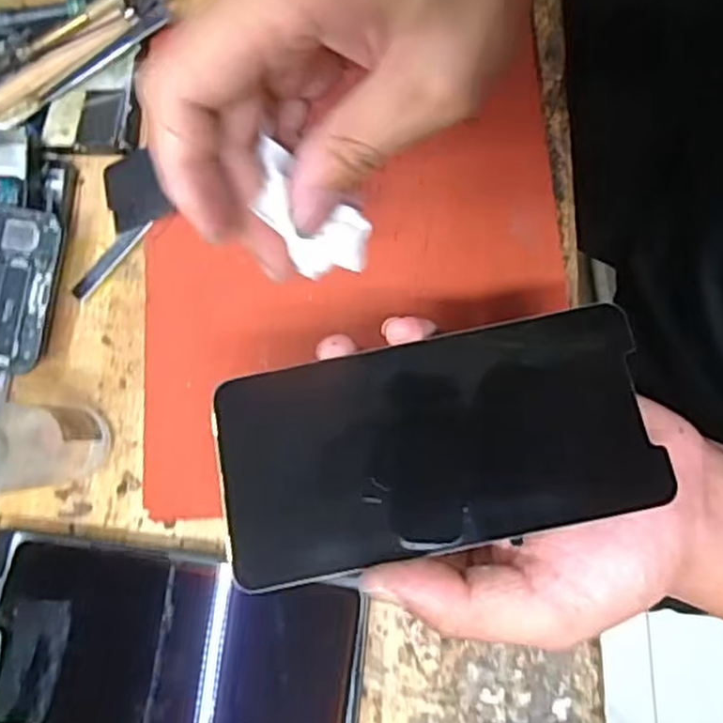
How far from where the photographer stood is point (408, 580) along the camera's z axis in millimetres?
247

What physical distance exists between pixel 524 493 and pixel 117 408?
0.205m

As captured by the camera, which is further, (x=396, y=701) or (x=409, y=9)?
(x=396, y=701)

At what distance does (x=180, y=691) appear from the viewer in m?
0.636

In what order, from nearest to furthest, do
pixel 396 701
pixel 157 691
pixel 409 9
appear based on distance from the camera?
pixel 409 9 → pixel 396 701 → pixel 157 691

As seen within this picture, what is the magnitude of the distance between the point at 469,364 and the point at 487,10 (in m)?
0.124

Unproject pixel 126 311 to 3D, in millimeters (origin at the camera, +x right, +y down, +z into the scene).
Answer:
(-117, -27, 372)

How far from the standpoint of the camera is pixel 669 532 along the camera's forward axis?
0.252 m

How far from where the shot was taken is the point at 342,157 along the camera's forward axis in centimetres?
21.3

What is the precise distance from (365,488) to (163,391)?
141mm

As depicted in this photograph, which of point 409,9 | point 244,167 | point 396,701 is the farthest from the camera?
point 396,701

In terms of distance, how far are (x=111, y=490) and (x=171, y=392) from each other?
0.052 metres

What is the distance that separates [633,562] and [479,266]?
151 millimetres

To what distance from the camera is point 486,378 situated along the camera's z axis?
0.873ft

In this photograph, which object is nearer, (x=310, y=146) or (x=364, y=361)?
(x=310, y=146)

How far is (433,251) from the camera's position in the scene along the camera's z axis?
1.144ft

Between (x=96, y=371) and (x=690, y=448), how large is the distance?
269 mm

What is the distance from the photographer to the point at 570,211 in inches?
13.69

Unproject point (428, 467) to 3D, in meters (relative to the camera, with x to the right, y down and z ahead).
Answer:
(0.024, 0.035, 0.262)

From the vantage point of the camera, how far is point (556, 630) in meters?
0.244

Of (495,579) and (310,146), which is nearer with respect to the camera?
(310,146)

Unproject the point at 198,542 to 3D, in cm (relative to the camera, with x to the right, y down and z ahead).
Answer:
(-7.4, 7.9, 35.6)

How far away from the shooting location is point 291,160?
0.223 m
